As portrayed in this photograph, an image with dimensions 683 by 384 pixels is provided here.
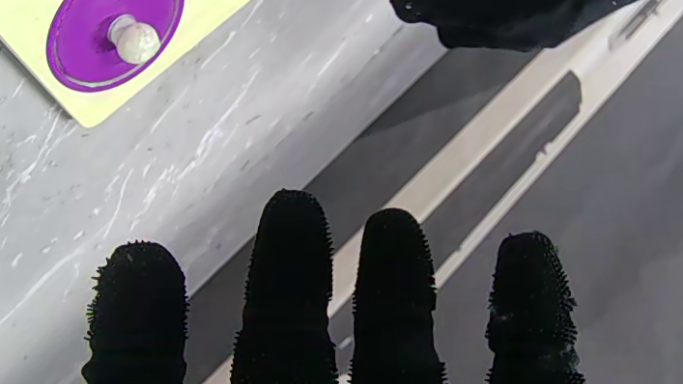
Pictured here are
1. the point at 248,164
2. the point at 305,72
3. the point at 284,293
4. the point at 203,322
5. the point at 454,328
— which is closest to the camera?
the point at 284,293

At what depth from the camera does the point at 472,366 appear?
52.1 cm

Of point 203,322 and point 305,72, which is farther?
point 203,322

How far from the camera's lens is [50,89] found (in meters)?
0.17

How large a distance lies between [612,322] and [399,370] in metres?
0.55

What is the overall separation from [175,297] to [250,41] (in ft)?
0.56

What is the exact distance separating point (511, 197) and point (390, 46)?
23.8 cm

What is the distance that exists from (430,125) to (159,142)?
0.38m

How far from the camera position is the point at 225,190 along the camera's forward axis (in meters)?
0.37

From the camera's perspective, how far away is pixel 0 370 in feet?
0.93

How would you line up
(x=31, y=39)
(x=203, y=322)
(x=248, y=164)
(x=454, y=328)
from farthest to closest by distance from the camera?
(x=454, y=328) → (x=203, y=322) → (x=248, y=164) → (x=31, y=39)

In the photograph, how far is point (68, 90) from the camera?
0.17m

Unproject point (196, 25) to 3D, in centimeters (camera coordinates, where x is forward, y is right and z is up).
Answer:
(20.5, -5.3, 6.2)

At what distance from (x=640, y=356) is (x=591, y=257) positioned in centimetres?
12.1

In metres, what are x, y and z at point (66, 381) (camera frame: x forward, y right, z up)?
(0.373, -0.188, -0.131)

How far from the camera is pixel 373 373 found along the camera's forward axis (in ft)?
0.35

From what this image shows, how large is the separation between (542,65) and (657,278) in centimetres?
28.6

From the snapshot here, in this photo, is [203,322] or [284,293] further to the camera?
[203,322]

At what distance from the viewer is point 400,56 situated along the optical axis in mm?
477

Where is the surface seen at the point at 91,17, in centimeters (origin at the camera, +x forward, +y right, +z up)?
(16.0, -7.1, 4.9)

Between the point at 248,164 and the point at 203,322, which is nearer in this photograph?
the point at 248,164

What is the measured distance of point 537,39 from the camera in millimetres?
215

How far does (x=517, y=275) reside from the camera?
0.12 metres
